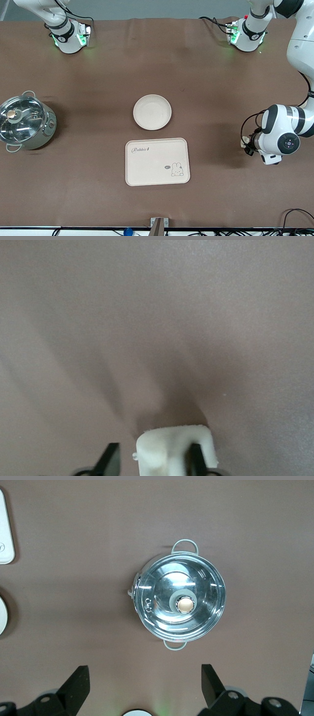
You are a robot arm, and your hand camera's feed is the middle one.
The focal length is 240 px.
- Tell me how to nudge the arm so it's aiming right at the bun at [173, 461]. [m] Number only. Count left and up as positive.
= [-0.013, 0.011]
